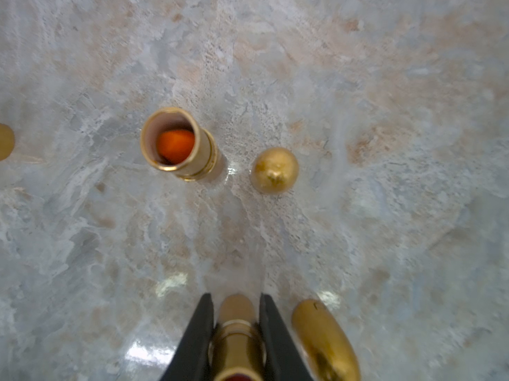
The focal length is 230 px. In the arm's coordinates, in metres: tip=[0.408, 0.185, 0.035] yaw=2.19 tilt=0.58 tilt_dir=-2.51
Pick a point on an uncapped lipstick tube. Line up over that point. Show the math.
Uncapped lipstick tube: at (236, 346)
Where the gripper would land: (241, 306)
Error right in the picture ~ 0.000 m
Error up in the picture ~ -0.002 m
Picture right, in the arm's axes = (cos(yaw), sin(yaw)) = (cos(2.19), sin(2.19)) = (-0.580, 0.814)
Picture up, in the arm's axes = (-sin(yaw), cos(yaw)) = (-0.814, -0.580)
Move = error right * picture right + error up * picture up = 0.000 * (-0.580, 0.814) + (-0.002) * (-0.814, -0.580) = (0.002, 0.001) m
Target = tip + move = (0.408, 0.185) + (0.002, 0.001) = (0.410, 0.186) m
Distance to move = sqrt(0.002**2 + 0.001**2) = 0.002 m
Lined up before the move (within 0.02 m)? 0.002 < 0.02, so yes
